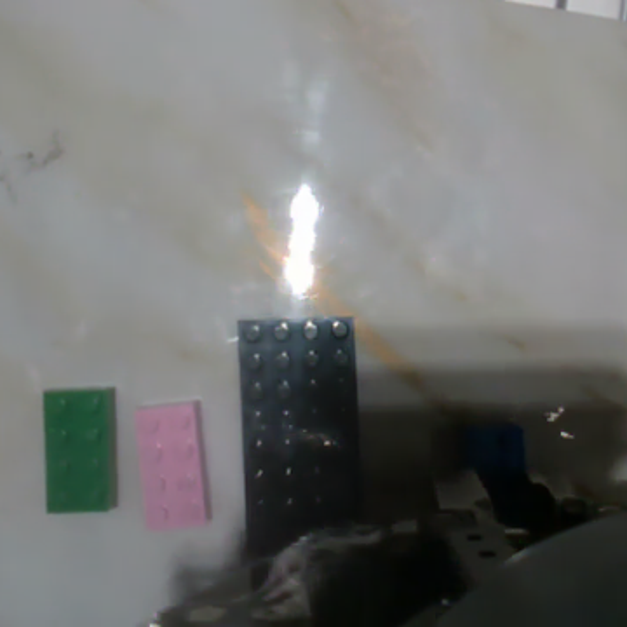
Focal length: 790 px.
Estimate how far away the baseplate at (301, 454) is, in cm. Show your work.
Actual span ≈ 5.8 cm
Edge pixels: (296, 322), (305, 532)
Span in pixels = √((305 - 296)² + (532 - 322)²) = 210 px
Depth = focal length × actual span / span in pixels = 790 × 5.8 / 210 = 21.8 cm
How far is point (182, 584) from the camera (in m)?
0.217
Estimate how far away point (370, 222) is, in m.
0.219
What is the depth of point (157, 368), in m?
0.216
